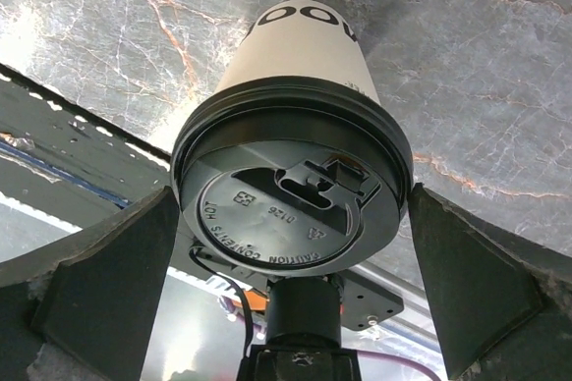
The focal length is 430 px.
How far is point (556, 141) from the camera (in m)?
0.277
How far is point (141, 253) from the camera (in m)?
0.116
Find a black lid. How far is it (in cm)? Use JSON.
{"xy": [291, 157], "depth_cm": 13.0}
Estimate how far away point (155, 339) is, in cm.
49.2
